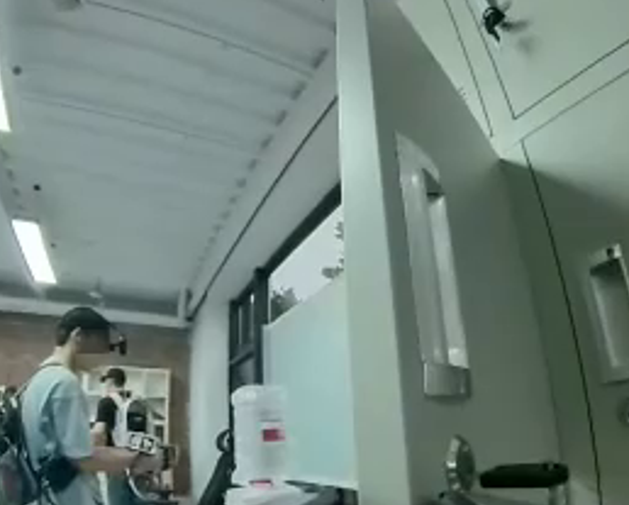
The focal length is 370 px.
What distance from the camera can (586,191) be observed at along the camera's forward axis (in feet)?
0.901

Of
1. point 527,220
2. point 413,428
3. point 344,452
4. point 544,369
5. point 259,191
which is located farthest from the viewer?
point 259,191

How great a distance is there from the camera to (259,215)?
304.8cm

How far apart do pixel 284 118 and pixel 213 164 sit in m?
0.713

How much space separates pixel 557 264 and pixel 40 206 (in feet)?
12.838

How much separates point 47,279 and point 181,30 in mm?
3062

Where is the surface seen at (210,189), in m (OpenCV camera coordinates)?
(-0.859, -0.531, 3.109)

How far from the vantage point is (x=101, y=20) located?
1731mm

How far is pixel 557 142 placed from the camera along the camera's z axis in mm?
312

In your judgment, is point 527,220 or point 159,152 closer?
point 527,220

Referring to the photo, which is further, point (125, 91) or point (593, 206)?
point (125, 91)

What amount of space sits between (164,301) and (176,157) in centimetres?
295.3

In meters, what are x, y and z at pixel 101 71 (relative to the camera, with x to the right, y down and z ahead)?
(-1.250, -1.066, 2.016)

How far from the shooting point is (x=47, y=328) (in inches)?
171.19

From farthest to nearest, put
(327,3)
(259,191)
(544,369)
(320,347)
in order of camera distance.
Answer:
(259,191) → (320,347) → (327,3) → (544,369)

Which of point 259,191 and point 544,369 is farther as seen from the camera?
point 259,191

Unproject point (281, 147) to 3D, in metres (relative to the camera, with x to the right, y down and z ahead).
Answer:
(-0.229, -0.709, 2.533)

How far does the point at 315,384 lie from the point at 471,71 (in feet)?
7.484

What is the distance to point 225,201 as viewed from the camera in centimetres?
326.6

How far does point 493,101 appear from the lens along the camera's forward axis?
401 mm

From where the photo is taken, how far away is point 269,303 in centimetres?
363.5

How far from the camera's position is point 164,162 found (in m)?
2.775

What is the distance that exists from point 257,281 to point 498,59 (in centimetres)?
352.7
